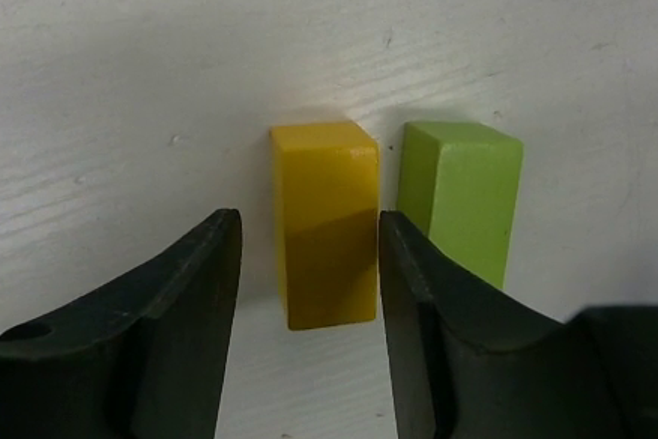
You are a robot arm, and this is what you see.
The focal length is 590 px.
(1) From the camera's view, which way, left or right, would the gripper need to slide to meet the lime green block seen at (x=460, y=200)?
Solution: Right.
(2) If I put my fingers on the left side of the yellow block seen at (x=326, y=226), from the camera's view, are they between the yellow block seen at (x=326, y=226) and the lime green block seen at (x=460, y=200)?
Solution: No.
